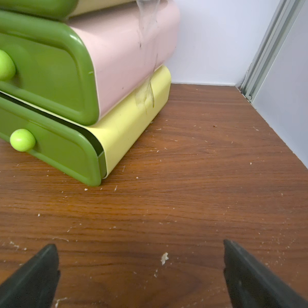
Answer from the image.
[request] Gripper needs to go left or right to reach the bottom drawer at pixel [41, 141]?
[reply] left
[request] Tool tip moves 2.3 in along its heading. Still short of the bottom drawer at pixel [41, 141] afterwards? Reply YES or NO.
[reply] YES
